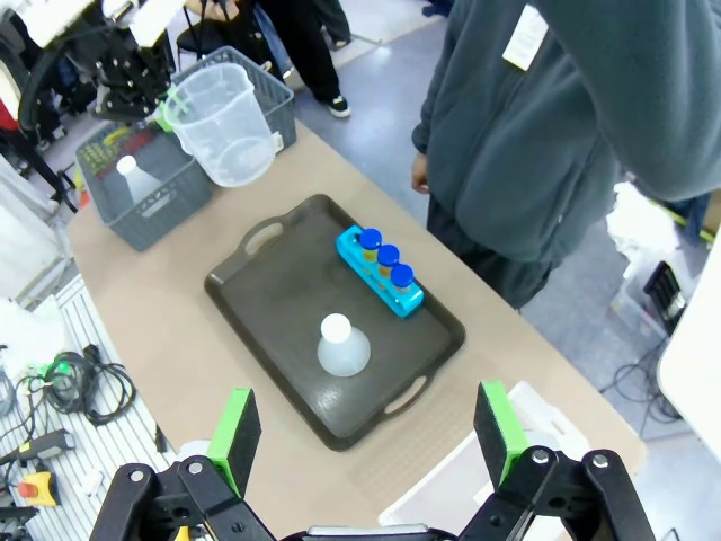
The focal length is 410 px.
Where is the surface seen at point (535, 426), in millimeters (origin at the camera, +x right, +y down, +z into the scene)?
(264, 225, 553)

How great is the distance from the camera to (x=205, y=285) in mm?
690

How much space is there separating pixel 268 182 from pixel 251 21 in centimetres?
114.9

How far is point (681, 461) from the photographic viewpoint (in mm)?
1253

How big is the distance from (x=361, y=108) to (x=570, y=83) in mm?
1899

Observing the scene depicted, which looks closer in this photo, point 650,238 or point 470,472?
point 470,472

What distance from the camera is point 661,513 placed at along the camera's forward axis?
117.1 cm

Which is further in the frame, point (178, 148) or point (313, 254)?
point (178, 148)

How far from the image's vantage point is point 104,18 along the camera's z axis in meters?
0.24

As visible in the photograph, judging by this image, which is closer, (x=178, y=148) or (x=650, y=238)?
(x=178, y=148)

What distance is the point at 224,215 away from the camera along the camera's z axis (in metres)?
0.79

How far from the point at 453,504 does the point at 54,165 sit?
2869mm

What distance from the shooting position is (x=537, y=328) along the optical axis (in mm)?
1566

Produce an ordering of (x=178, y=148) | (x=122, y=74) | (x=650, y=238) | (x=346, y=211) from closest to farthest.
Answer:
(x=122, y=74) → (x=346, y=211) → (x=178, y=148) → (x=650, y=238)

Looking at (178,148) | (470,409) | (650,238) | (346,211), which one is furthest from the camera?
(650,238)

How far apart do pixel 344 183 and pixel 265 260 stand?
0.22 metres

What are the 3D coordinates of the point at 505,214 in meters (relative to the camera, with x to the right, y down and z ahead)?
(0.228, -0.099, 0.616)

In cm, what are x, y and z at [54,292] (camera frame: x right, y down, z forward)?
(-157.4, 7.8, 169.0)

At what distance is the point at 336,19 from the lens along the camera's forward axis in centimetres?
226.6

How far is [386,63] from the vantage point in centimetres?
233.1

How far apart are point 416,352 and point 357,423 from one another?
148 mm

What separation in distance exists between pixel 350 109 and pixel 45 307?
182.3 cm

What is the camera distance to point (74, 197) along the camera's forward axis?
1851 mm
